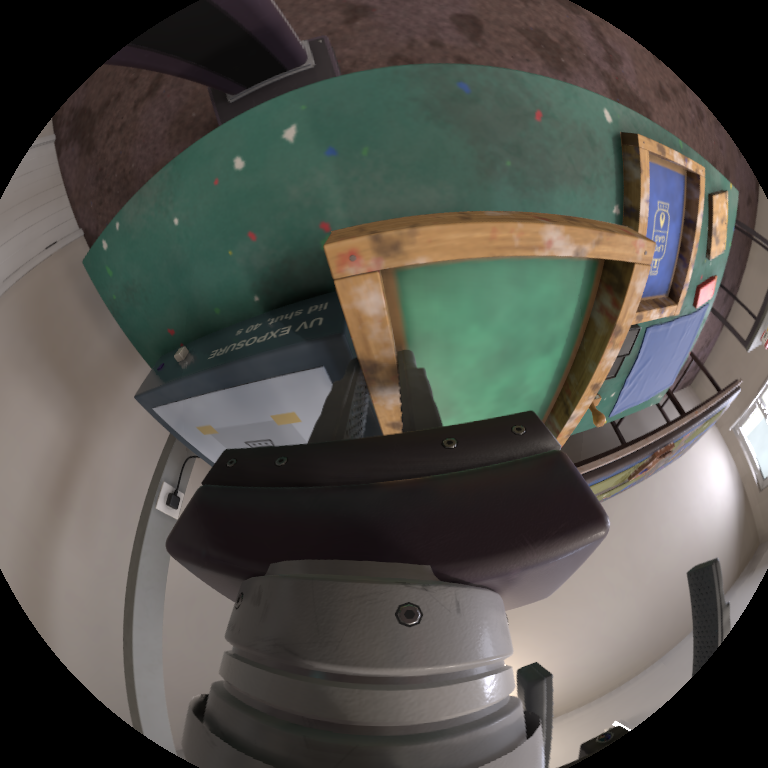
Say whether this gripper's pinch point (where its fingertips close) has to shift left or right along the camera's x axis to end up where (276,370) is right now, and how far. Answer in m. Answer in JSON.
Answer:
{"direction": "left", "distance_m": 0.106}

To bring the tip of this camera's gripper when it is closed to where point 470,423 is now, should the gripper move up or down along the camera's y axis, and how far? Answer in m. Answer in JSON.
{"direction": "down", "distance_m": 0.023}

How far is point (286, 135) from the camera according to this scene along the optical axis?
151mm

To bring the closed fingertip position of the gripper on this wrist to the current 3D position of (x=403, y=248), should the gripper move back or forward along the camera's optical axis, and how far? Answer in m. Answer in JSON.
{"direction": "back", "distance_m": 0.080}

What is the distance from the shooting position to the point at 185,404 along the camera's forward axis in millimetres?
269

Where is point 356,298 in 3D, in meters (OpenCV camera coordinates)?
(-0.014, -0.043, 0.123)

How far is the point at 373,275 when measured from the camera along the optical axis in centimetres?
11.4

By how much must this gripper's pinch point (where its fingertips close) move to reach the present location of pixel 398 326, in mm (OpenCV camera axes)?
(10, -28, -13)

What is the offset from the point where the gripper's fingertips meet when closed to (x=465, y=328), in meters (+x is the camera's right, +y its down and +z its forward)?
(0.059, -0.029, -0.010)

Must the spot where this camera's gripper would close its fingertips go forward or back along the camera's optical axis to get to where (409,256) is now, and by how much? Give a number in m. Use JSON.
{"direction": "back", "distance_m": 0.077}

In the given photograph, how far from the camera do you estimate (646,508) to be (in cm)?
132.9

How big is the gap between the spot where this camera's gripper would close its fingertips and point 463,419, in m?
0.12

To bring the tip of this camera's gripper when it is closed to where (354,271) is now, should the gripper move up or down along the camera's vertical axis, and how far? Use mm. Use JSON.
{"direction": "up", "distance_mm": 42}

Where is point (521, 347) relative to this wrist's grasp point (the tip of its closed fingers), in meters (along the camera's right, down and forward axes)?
(0.114, -0.019, 0.004)

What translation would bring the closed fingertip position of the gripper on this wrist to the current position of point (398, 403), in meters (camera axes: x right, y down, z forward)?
(0.011, 0.025, -0.001)

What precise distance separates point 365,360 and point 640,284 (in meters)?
0.21

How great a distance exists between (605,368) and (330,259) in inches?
9.25

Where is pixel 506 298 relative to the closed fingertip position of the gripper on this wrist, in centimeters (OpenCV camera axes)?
(8.5, -4.8, -2.8)

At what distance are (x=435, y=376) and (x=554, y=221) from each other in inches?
5.78

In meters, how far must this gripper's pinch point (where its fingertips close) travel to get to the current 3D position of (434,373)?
0.05
